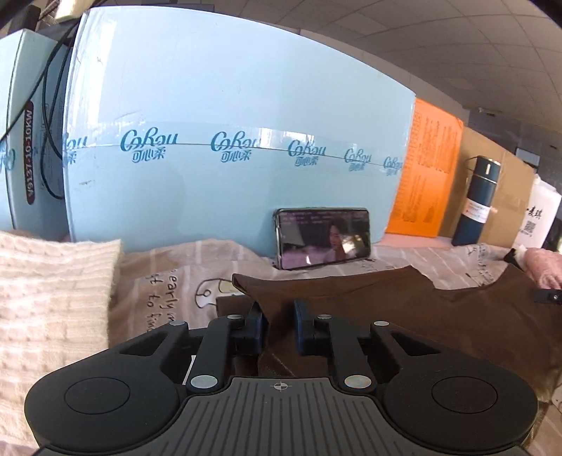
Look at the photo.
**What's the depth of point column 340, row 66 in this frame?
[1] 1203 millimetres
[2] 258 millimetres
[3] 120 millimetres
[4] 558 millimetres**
2

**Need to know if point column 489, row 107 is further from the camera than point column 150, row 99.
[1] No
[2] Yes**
2

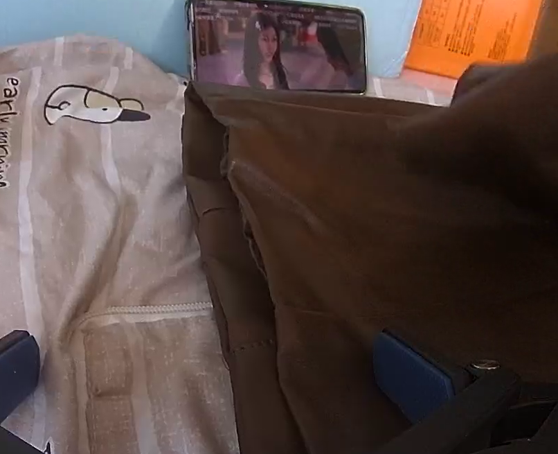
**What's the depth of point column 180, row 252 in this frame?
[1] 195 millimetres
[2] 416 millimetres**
1

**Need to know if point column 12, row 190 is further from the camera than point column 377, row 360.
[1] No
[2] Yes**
2

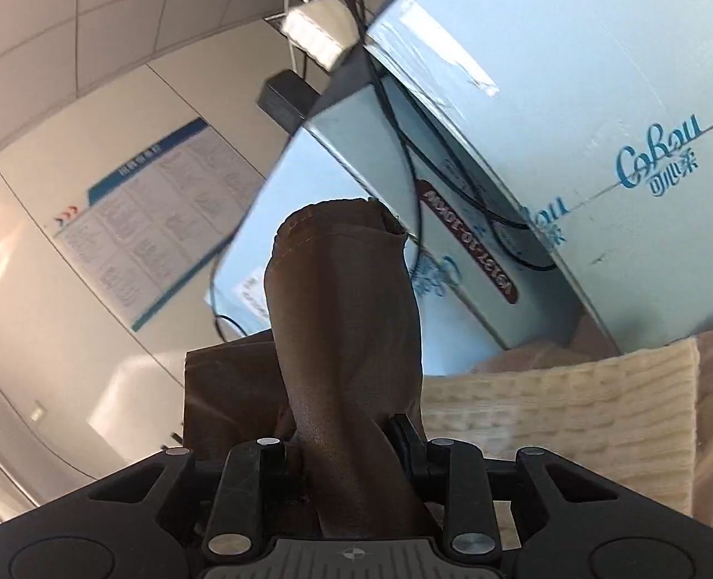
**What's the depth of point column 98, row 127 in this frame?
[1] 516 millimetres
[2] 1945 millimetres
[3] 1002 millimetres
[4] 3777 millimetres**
2

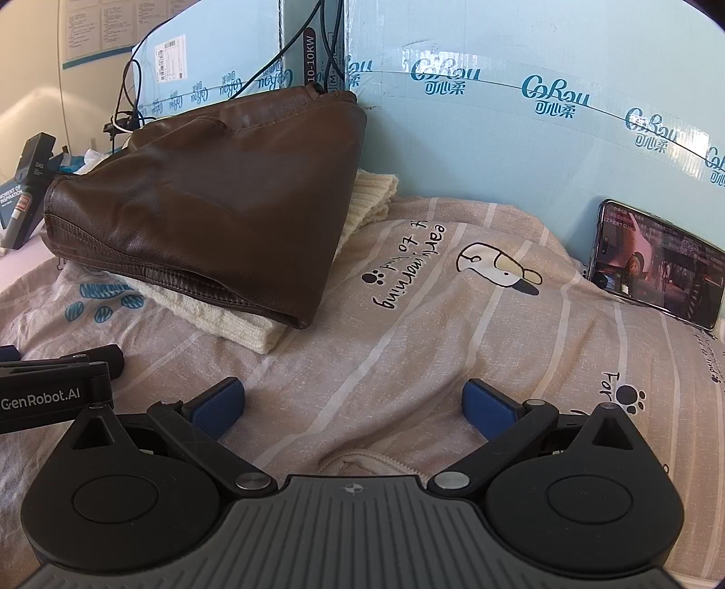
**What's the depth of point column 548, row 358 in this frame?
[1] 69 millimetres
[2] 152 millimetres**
2

